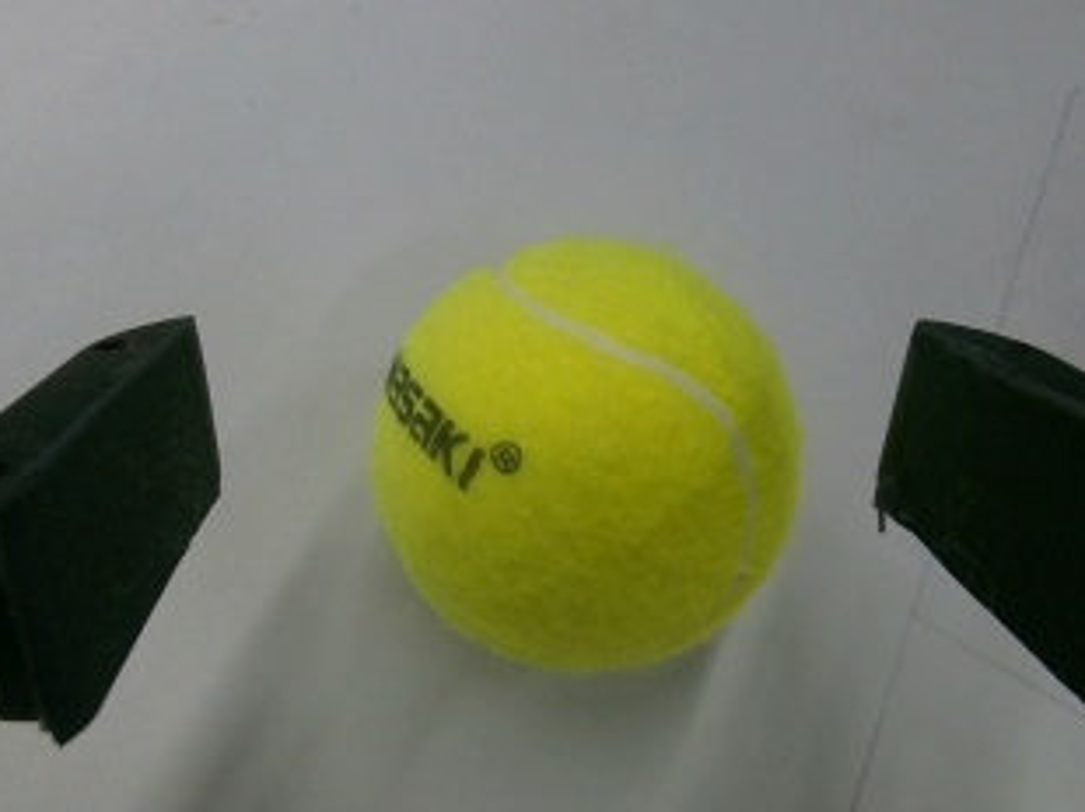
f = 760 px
From this photo, how wide is the fuzzy yellow tennis ball located at [589, 453] (inches)? A rough figure will do. Return JSON. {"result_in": 2}
